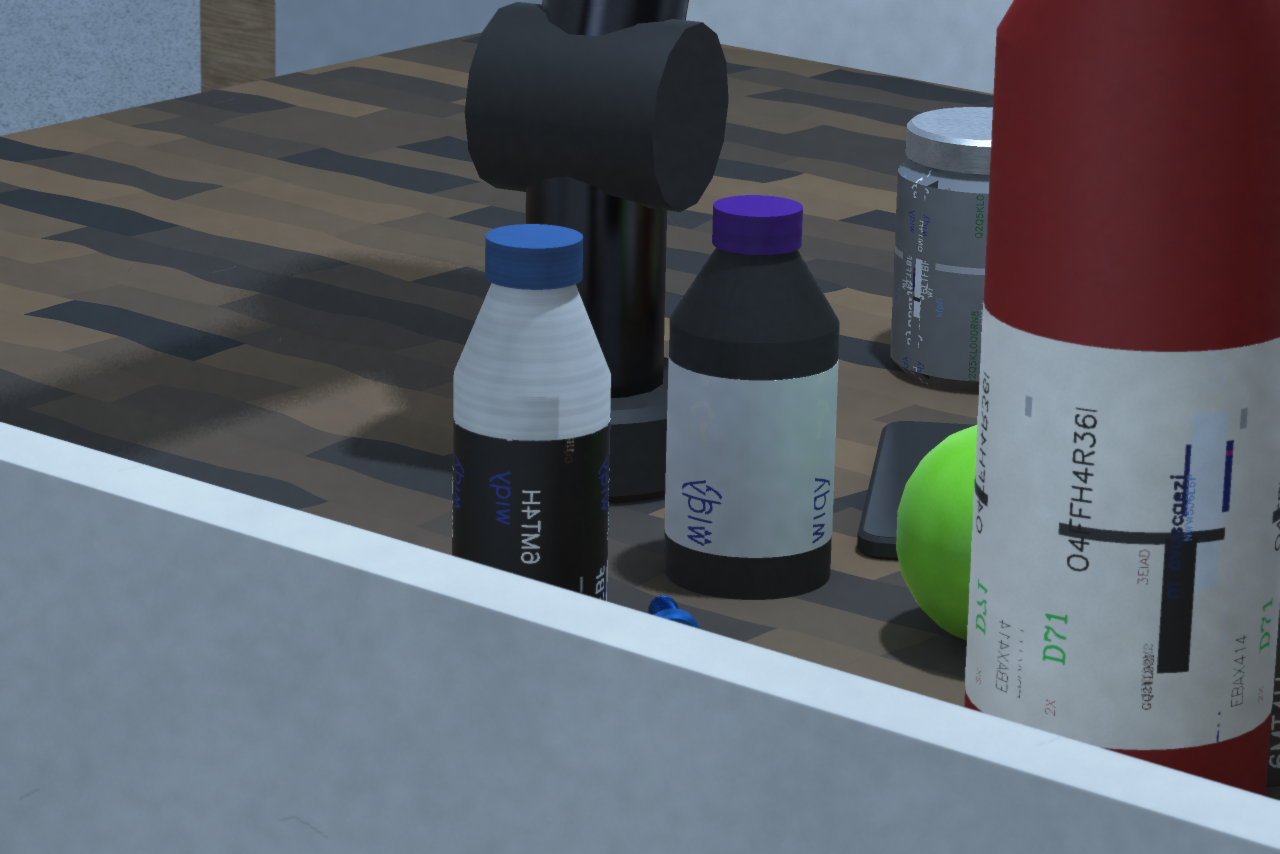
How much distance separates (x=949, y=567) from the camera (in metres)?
1.27

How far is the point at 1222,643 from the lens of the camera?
111.3 centimetres

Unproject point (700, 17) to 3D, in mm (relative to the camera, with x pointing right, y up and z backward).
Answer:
(34, 227, -2230)

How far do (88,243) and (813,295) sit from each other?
0.54m

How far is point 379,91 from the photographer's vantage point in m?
2.09

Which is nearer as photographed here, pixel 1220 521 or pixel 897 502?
pixel 1220 521

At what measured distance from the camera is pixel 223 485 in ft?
4.77

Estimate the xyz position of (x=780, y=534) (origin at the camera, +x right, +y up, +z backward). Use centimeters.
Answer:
(4.7, -3.6, -134.2)

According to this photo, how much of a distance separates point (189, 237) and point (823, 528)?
525 millimetres

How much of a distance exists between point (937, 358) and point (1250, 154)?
0.52 metres

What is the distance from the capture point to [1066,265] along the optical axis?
1083 mm

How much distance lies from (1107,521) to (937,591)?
189 millimetres

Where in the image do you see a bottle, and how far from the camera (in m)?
[751,413], 1.328 m

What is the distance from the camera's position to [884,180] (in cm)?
192.5

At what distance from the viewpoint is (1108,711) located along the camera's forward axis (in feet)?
3.65

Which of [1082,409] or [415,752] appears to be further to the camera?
[1082,409]

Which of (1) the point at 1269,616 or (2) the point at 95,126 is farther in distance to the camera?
(2) the point at 95,126

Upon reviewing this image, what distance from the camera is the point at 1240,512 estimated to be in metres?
1.10
